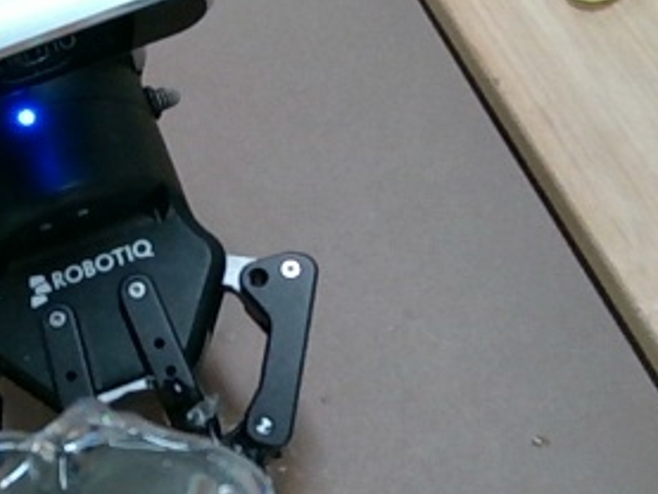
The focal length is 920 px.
whether point (241, 29) is farther from the viewer than point (153, 378)
Yes

Please determine whether point (255, 103) is closer to the camera than point (110, 36).
No

Nearer to camera: point (20, 264), or point (416, 404)?
Point (20, 264)

Find the distance between point (490, 219) and the camera.
38.3 cm

What's the 3D distance point (416, 404) to point (255, 103)?
15.1 cm

